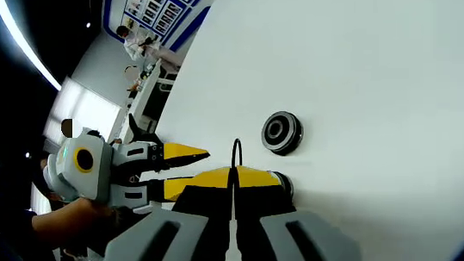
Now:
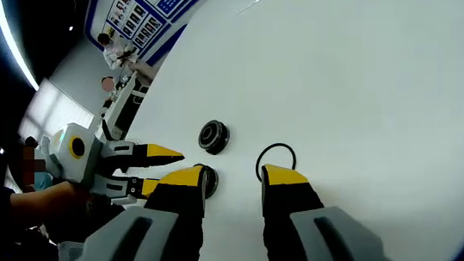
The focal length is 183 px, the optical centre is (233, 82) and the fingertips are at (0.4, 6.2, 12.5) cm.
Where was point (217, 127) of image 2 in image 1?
[289, 121]
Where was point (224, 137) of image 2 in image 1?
[298, 133]
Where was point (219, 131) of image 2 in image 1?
[293, 126]
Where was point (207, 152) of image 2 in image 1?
[275, 152]
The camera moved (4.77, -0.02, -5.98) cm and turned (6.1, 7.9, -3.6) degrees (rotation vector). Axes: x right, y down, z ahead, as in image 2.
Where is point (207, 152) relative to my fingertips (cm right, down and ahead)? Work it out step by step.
Same point in image 1: (275, 152)
Lens distortion: too large to triangulate
Depth by eye ≈ 22.7 cm
Right of the camera ≈ -3.4 cm
Down from the camera ≈ 9.2 cm
Offset = (right, down, depth) − fingertips = (-3.4, 9.2, 22.7) − (0.4, 6.2, 12.5) = (-3.8, 3.0, 10.2) cm
Between the fingers? no
